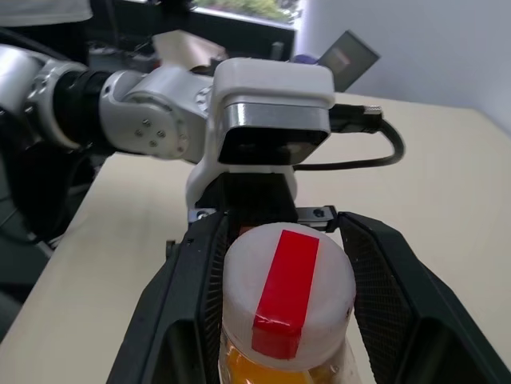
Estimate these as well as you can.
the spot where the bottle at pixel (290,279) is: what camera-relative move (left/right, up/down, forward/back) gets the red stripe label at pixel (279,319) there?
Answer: right by 0.3 centimeters / up by 0.7 centimeters / forward by 0.6 centimeters
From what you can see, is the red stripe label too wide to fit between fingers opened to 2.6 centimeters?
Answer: no
